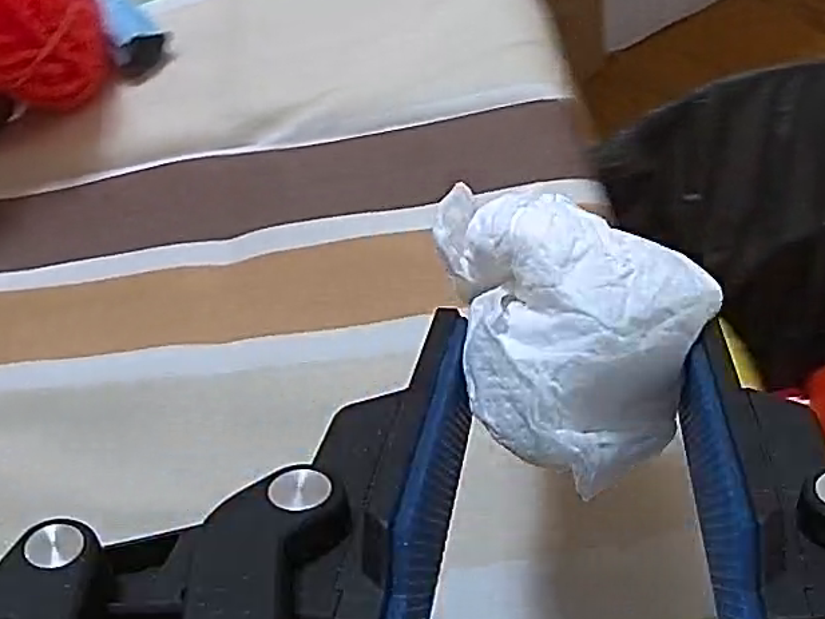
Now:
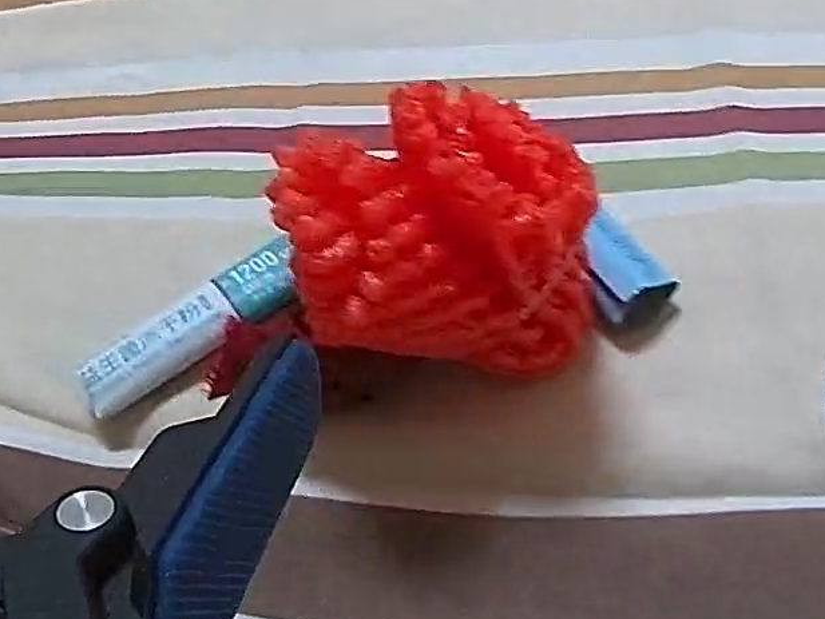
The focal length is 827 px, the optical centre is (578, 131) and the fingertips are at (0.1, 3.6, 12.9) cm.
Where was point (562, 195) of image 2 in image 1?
out of view
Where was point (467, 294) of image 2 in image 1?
out of view
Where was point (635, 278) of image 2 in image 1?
[132, 31]
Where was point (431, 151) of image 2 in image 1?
out of view
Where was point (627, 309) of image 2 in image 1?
[129, 53]
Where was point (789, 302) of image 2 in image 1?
[251, 35]
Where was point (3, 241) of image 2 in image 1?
out of view
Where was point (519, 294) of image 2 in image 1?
[38, 37]
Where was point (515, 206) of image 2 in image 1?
out of view
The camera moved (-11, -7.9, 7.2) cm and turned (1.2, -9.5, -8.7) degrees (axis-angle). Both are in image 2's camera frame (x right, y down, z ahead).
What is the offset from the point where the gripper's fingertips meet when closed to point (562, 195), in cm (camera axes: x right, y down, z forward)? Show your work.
Same point in image 1: out of view, so can't triangulate
Depth by eye ≈ 15.0 cm
Right of the camera = (x - centre x) × depth / focal length = (562 - 578) × 15.0 / 827 = -0.3 cm
Down from the camera = (y - centre y) × depth / focal length = (195 - 131) × 15.0 / 827 = 1.2 cm
From the fingertips = (right, down, depth) - fingertips = (-0.3, 1.2, 15.0) - (0.1, 3.6, 12.9) = (-0.4, -2.4, 2.1) cm
Would the fingertips close on that exact spot? no
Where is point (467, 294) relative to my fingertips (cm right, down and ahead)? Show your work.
Same point in image 1: out of view, so can't triangulate
Depth by eye ≈ 15.1 cm
Right of the camera = (x - centre x) × depth / focal length = (467 - 578) × 15.1 / 827 = -2.0 cm
Down from the camera = (y - centre y) × depth / focal length = (294 - 131) × 15.1 / 827 = 3.0 cm
From the fingertips = (right, down, depth) - fingertips = (-2.0, 3.0, 15.1) - (0.1, 3.6, 12.9) = (-2.1, -0.6, 2.2) cm
Would the fingertips close on that exact spot? no
